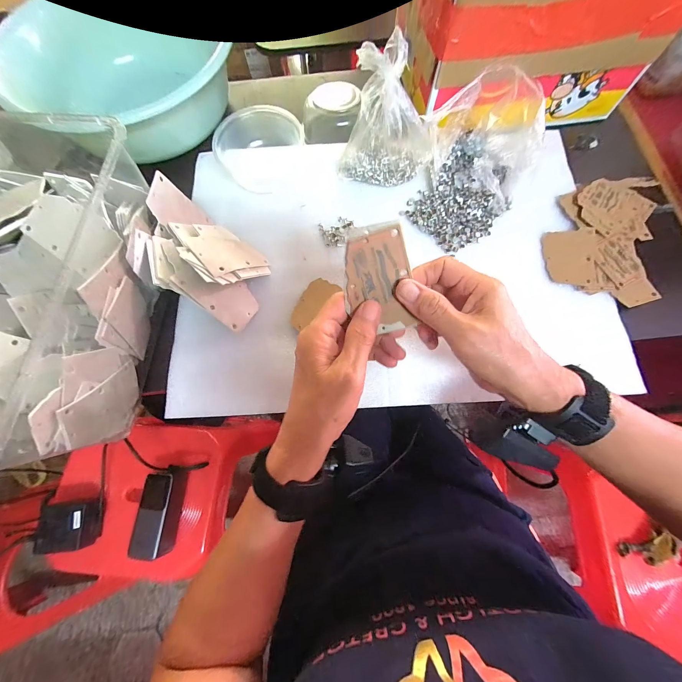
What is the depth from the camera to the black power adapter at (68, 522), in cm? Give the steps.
Edge pixels: (37, 526), (102, 526)
Physical span across the line of sight ≈ 11.4 cm
Apparent span = 102 - 37 = 65 px
Focal length ≈ 290 px
Distance = focal length * physical span / apparent span = 290 * 11.4 / 65 = 50.9 cm
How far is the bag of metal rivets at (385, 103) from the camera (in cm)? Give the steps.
Edge pixels: (398, 26), (373, 185)
Physical span across the line of sight ≈ 19.4 cm
Apparent span = sqrt((398 - 373)^2 + (185 - 26)^2) = 161 px
Distance = focal length * physical span / apparent span = 290 * 19.4 / 161 = 34.9 cm
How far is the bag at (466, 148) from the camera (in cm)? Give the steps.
Edge pixels: (516, 68), (431, 238)
Physical span across the line of sight ≈ 22.6 cm
Apparent span = sqrt((516 - 431)^2 + (238 - 68)^2) = 190 px
Distance = focal length * physical span / apparent span = 290 * 22.6 / 190 = 34.5 cm
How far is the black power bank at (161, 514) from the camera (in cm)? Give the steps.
Edge pixels: (171, 466), (147, 561)
Physical span across the line of sight ≈ 17.3 cm
Apparent span = sqrt((171 - 147)^2 + (561 - 466)^2) = 98 px
Distance = focal length * physical span / apparent span = 290 * 17.3 / 98 = 51.2 cm
